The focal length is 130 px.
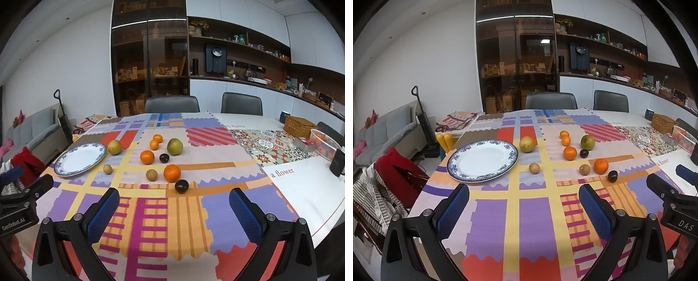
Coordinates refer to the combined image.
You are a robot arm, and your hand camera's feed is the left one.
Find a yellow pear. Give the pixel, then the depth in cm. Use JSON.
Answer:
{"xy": [114, 147], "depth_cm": 38.8}

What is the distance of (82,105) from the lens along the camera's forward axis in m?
1.573

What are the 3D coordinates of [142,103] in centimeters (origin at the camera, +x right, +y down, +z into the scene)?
(-36.9, -52.8, 144.4)

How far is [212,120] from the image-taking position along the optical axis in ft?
2.261

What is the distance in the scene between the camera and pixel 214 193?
268 mm

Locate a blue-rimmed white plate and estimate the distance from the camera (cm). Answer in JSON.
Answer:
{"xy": [81, 159], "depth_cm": 38.2}

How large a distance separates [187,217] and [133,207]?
0.110m

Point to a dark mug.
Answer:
(284, 117)

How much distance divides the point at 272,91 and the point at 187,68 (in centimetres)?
105.4

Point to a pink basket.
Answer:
(325,144)

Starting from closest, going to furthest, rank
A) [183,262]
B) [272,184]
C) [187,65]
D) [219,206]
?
[183,262], [219,206], [272,184], [187,65]

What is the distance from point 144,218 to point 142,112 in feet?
4.674

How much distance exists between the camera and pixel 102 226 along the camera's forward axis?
0.070 metres

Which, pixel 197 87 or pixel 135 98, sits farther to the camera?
pixel 135 98

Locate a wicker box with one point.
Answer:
(298, 126)

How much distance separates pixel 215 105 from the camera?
128.3cm

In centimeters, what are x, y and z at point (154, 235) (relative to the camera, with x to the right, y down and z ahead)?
(-3.3, 14.4, 18.8)

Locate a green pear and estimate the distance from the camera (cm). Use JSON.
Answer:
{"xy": [175, 146], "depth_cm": 38.0}

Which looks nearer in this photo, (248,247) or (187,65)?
(248,247)

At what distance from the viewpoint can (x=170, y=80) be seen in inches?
52.39

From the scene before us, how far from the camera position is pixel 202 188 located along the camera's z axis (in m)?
0.281

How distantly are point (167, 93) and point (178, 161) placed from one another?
1.243 metres

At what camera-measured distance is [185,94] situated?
1.412m
